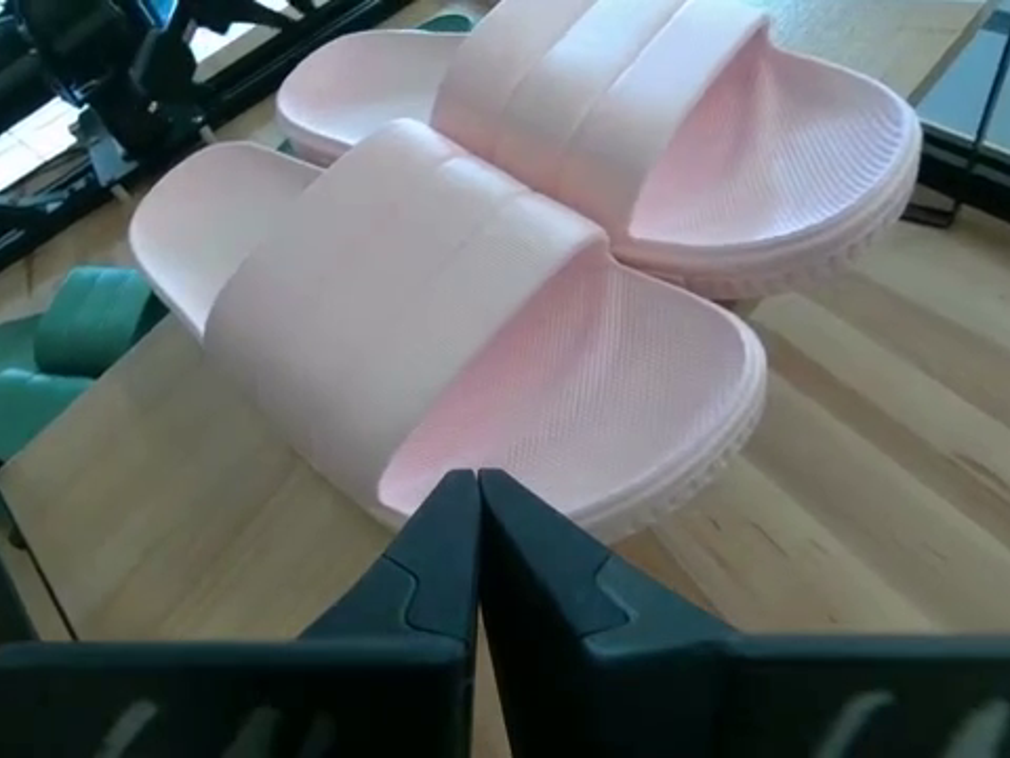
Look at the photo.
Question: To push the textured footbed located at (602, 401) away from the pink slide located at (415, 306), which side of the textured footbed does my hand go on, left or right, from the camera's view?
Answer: left

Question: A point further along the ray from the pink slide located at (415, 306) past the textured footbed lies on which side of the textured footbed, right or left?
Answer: right

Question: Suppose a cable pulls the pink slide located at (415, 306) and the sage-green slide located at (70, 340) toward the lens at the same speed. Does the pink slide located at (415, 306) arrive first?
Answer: yes

